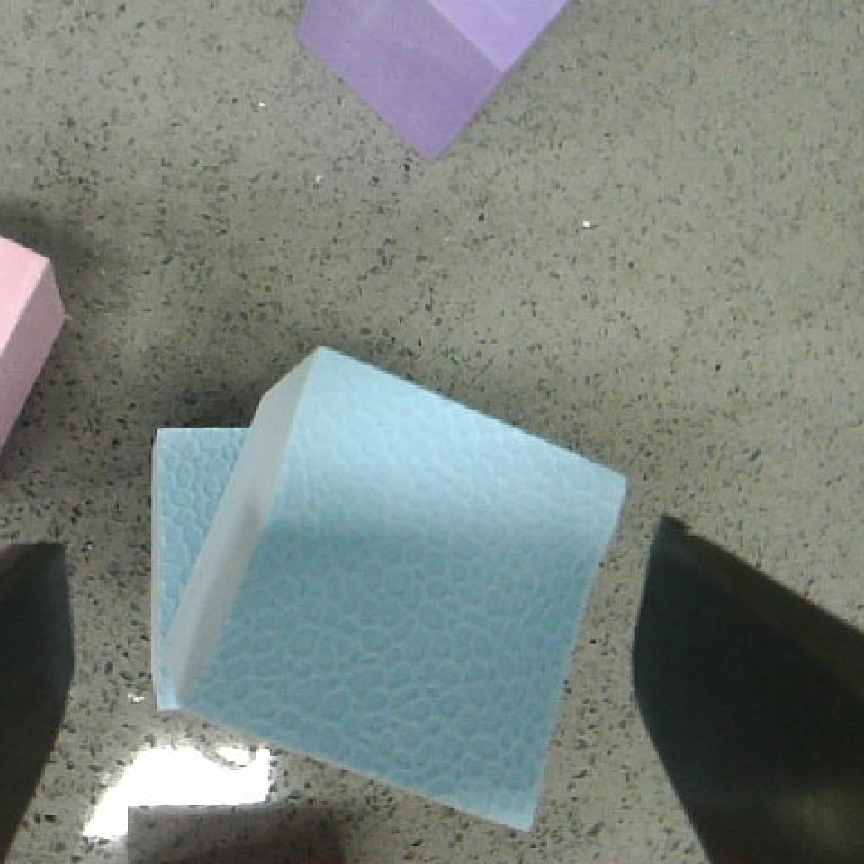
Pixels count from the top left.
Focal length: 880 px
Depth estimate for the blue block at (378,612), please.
5.5 in
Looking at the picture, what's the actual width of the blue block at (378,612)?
2.3 in
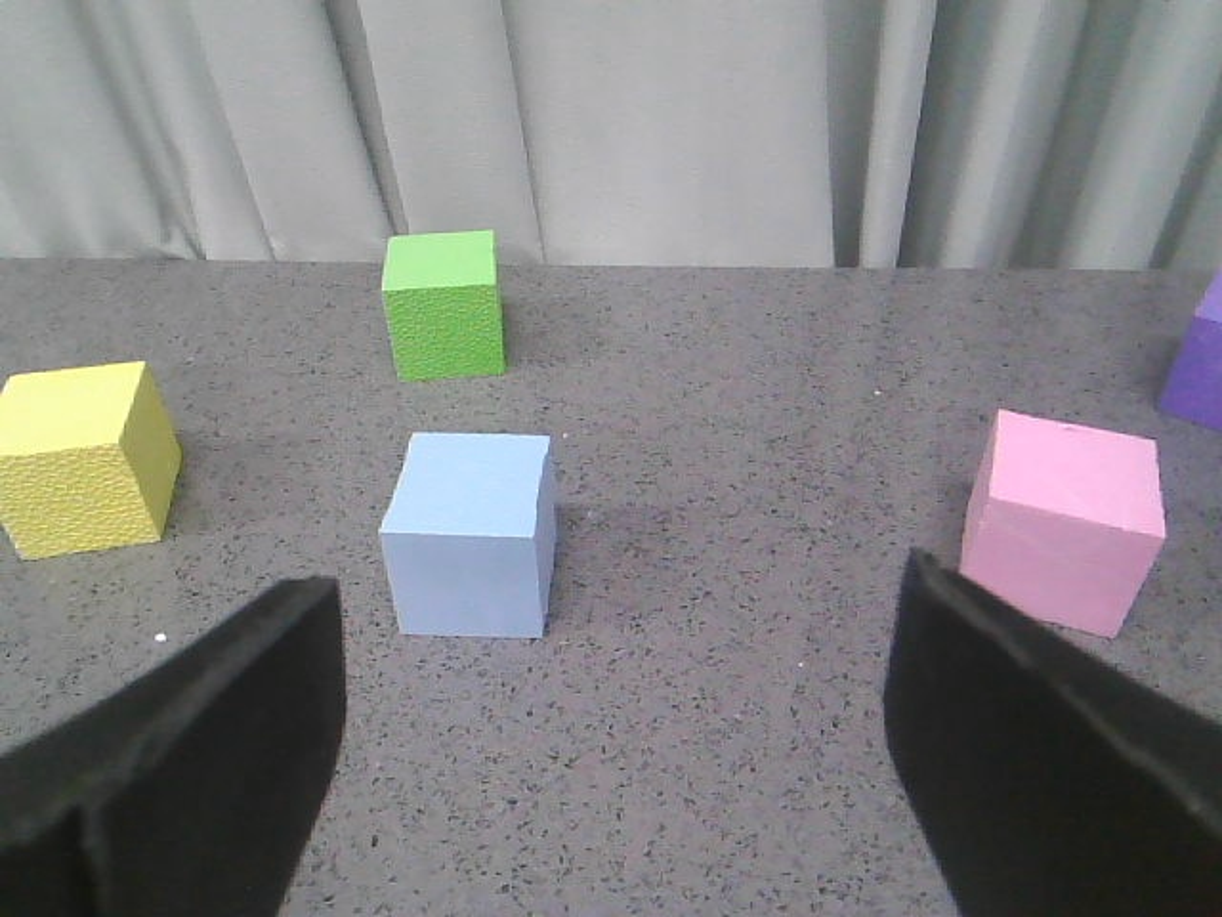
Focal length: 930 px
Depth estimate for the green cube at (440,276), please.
20.0 in
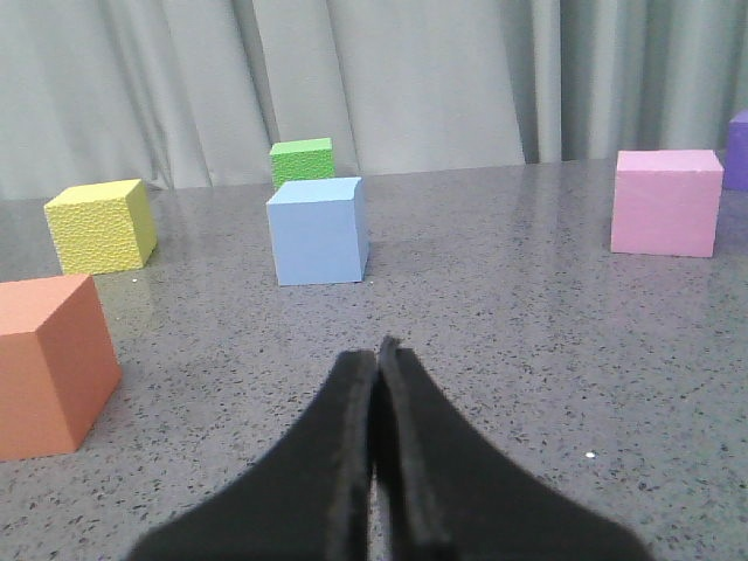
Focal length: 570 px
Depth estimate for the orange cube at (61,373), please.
9.9 in
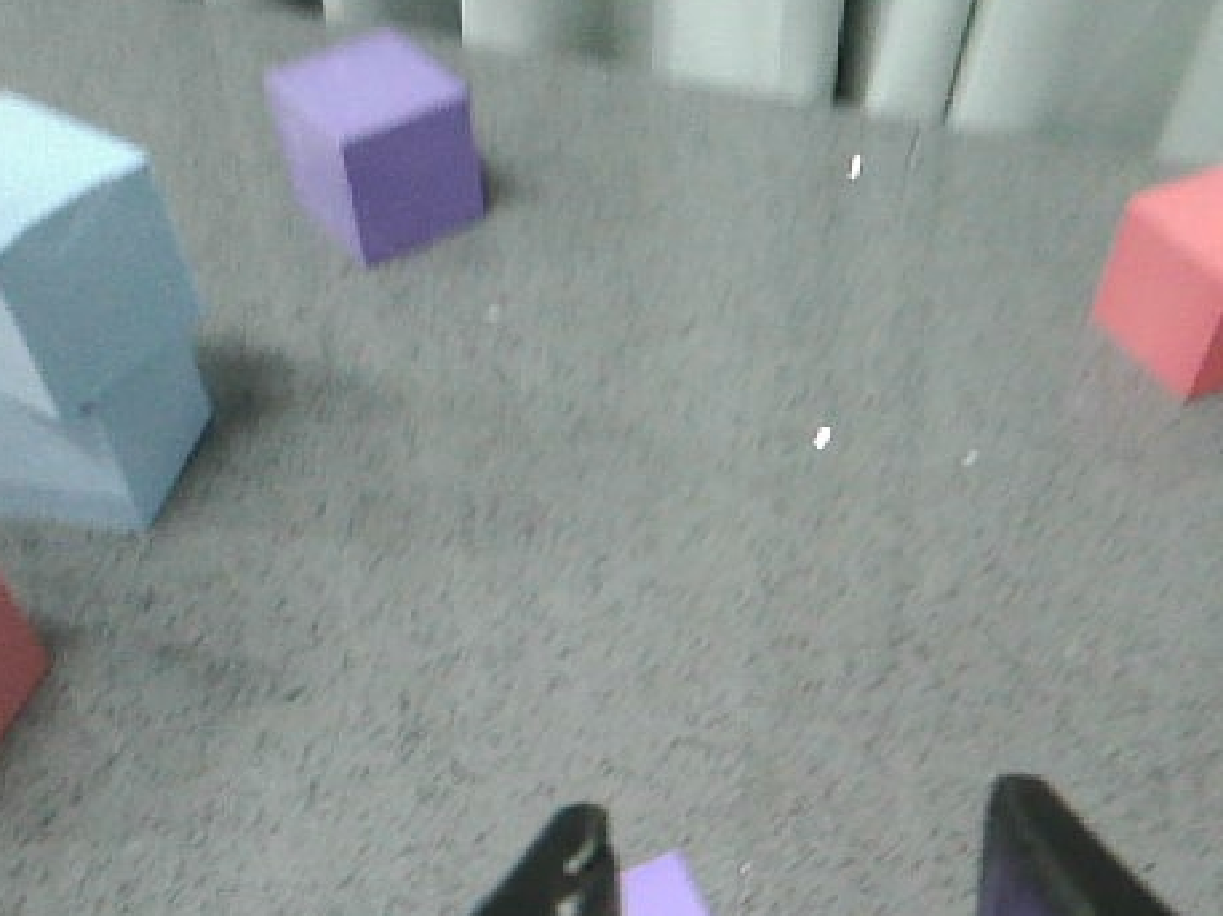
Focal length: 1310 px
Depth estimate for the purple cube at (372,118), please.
20.7 in
